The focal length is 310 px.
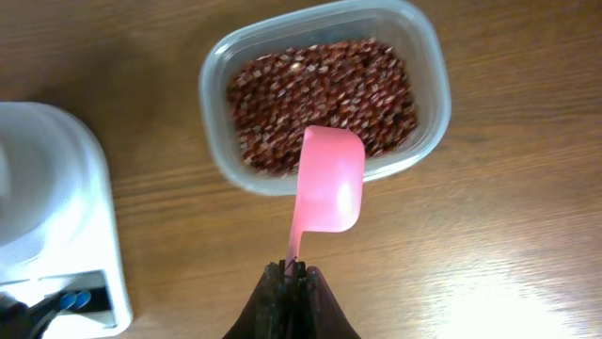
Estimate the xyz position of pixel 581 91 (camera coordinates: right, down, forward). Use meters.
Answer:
(0.237, -0.065, 0.254)

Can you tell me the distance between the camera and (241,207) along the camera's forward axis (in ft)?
0.919

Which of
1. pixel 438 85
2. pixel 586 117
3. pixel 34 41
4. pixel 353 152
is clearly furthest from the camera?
pixel 34 41

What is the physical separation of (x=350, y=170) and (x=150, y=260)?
0.829ft

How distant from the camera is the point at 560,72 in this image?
0.256 metres

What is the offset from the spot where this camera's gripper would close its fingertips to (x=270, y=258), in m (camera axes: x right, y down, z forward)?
(-0.025, 0.046, 0.182)

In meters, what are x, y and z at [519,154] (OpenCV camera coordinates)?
(0.188, -0.012, 0.257)

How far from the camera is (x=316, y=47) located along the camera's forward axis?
23.1 centimetres

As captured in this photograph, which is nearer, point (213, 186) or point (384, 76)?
point (384, 76)

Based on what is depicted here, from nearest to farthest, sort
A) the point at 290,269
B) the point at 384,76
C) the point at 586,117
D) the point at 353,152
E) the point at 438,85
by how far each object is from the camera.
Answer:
1. the point at 290,269
2. the point at 353,152
3. the point at 438,85
4. the point at 384,76
5. the point at 586,117

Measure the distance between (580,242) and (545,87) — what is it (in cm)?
13.3

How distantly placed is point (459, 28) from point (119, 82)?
319 millimetres

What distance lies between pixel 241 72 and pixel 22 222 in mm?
202

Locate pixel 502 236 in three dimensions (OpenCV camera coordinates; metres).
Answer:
(0.173, 0.057, 0.257)

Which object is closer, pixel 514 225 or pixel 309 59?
pixel 309 59

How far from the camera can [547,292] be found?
253 mm

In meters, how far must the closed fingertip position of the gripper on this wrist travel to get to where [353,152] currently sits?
0.049

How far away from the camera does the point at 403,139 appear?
0.221 m

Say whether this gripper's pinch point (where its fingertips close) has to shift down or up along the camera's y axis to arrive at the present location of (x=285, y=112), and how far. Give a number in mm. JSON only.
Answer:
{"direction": "up", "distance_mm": 78}

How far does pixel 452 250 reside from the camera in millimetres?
261

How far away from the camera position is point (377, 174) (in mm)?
203

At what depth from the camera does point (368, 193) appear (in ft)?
0.882

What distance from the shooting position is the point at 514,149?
0.258 meters

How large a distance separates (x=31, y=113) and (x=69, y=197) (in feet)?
0.264

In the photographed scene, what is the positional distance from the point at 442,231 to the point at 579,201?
0.114 metres

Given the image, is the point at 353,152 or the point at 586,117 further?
the point at 586,117

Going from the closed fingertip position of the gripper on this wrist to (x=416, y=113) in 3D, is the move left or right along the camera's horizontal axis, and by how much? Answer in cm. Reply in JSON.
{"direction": "right", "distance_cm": 8.4}
